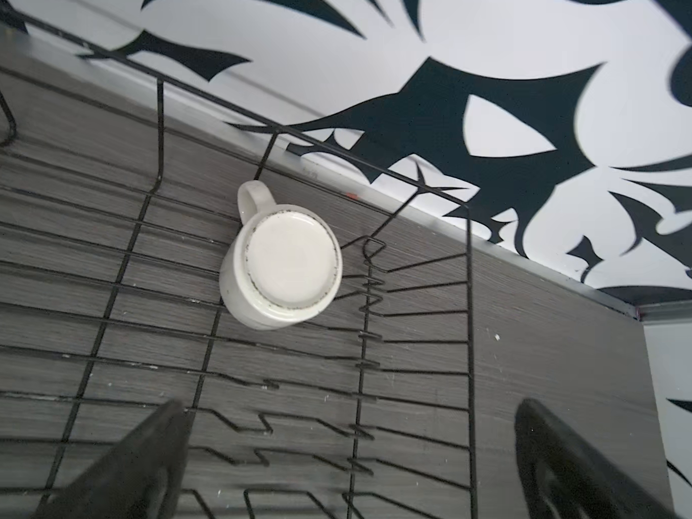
How far does the TCP still need to travel forward to reach the level of the white mug at x=283, y=261? Round it.
Answer:
The white mug at x=283, y=261: 0.14 meters.
How far do the fingertips need to slide left or right to match up with the white mug at x=283, y=261? Round it.
Answer:
My estimate is 0.04 meters left.
Which way is the dish rack at x=337, y=459 from the hand, and how far along each of the hand's axes? Round it.
Answer:
I'd say 0.01 meters left, 0.24 meters down and 0.13 meters forward.
